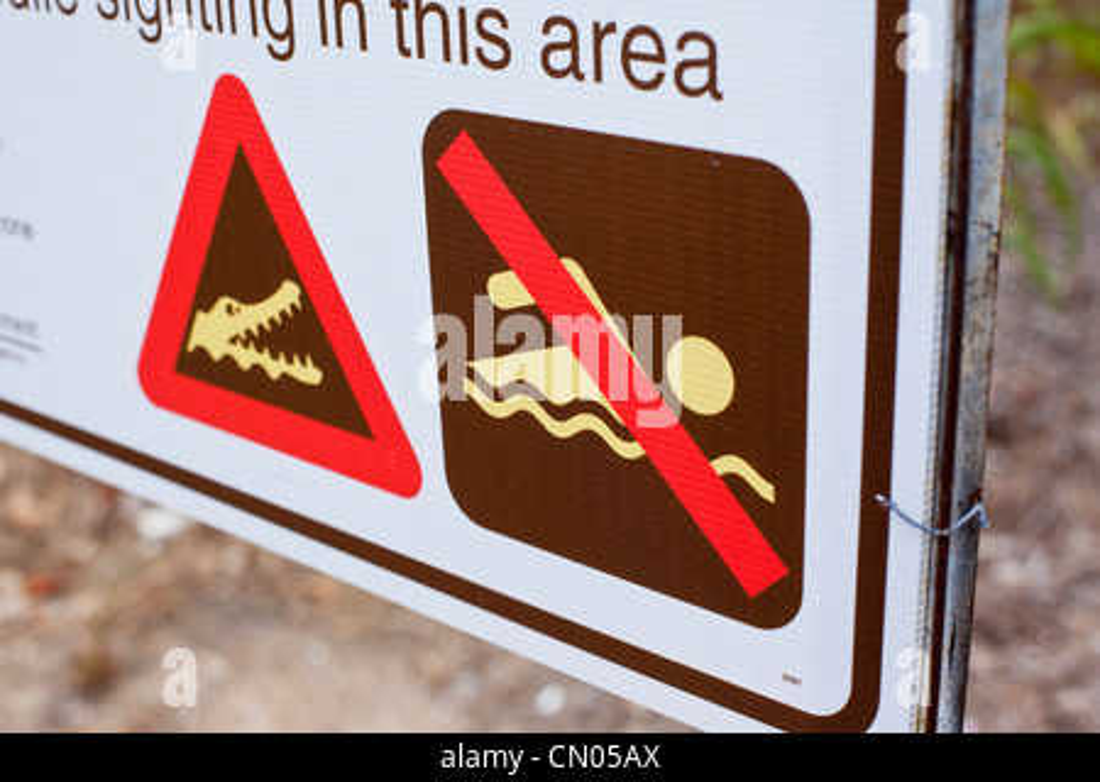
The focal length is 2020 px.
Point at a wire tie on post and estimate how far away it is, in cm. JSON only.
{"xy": [932, 531], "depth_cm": 66.3}
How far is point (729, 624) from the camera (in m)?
0.73
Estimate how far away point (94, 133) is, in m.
0.88
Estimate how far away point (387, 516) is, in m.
0.83
